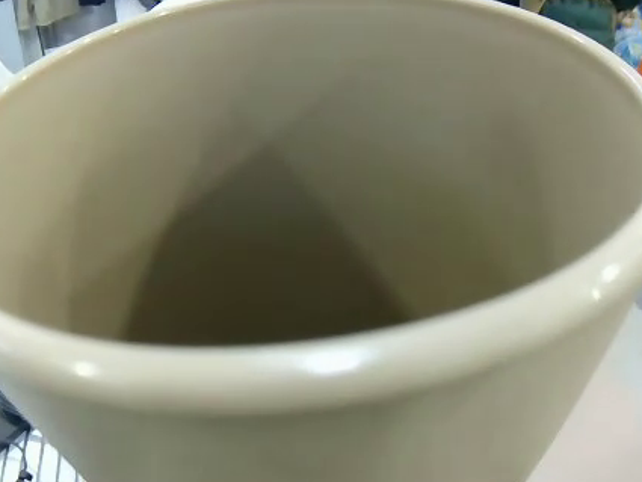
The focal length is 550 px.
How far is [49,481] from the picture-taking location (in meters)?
0.607

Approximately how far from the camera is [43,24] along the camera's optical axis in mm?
3122

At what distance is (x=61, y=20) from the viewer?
325.2 centimetres

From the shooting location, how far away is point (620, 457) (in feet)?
1.568

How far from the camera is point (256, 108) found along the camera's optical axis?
4.28 inches

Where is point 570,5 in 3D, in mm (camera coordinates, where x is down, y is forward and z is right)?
(-777, 1553, 801)

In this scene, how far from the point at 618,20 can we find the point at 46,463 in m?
2.158

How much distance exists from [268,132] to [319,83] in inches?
0.57

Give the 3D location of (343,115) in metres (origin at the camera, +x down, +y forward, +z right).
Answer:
(-0.025, 0.109, 0.005)

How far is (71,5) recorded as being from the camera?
3.174 metres

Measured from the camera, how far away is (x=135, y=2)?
3.301m

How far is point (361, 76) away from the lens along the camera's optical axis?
10.5 cm

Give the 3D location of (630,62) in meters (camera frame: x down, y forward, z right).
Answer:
(-0.712, 1.835, 1.194)

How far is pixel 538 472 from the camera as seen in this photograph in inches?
18.66
